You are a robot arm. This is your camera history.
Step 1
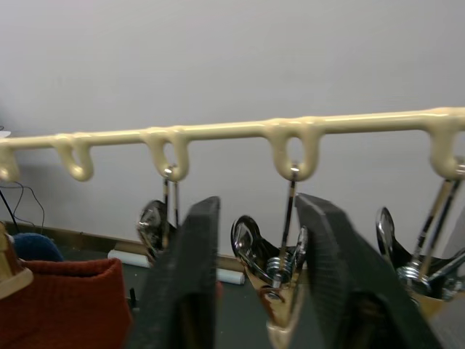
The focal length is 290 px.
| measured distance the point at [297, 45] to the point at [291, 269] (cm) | 71 |
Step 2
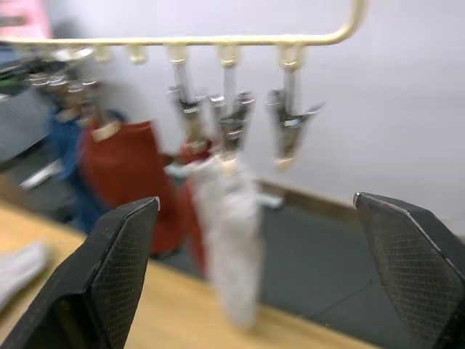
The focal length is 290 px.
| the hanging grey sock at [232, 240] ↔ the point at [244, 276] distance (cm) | 4 |
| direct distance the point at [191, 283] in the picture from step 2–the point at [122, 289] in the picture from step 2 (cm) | 29 |
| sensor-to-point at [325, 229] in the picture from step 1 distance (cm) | 8 |
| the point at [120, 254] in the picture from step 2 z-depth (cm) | 7 |
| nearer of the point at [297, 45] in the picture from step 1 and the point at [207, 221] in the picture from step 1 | point at [207, 221] in the picture from step 1 |
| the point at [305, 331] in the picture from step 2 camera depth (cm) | 29 |
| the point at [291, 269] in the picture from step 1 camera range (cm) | 10 |
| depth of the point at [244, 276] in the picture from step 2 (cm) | 23 |
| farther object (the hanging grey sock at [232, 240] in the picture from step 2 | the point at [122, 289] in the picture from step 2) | hanging grey sock at [232, 240] in the picture from step 2 |
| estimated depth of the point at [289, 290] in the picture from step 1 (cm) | 10 |
